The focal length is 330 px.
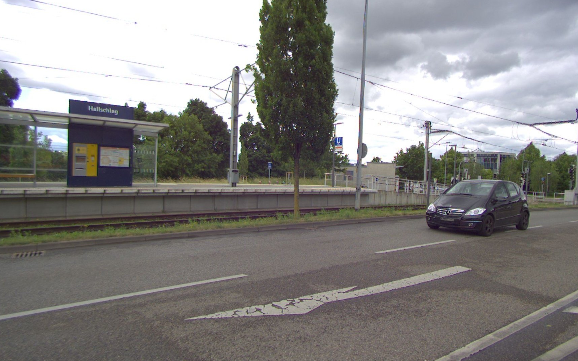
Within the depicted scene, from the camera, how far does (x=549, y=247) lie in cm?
772

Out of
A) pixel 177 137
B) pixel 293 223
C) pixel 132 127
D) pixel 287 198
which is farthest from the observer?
pixel 177 137

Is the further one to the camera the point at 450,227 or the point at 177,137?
the point at 177,137

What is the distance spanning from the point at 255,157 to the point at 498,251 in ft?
134

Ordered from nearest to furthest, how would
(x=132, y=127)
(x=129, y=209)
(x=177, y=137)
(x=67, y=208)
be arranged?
(x=67, y=208)
(x=129, y=209)
(x=132, y=127)
(x=177, y=137)

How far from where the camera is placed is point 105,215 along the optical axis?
12011mm

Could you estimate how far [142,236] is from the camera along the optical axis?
7510mm

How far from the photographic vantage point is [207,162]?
38.8m

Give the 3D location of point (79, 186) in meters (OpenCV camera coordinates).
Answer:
(-7.75, 0.21, 12.06)

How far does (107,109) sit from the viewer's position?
47.6 ft

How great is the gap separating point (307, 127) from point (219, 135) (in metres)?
30.8

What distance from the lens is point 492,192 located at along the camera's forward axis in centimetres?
1023

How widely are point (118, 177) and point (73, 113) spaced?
137 inches

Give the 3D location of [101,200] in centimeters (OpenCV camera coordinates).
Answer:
(-753, 77, 1310)

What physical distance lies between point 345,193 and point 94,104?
14.3m

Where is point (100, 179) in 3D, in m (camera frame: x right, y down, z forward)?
(-8.38, -0.05, 14.48)

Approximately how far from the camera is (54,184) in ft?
43.4

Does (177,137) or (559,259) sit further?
(177,137)

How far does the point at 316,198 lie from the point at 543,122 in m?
25.2

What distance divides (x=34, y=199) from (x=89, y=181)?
2533 mm

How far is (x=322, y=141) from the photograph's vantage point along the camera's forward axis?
11.4 meters

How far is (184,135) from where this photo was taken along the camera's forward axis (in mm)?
35288
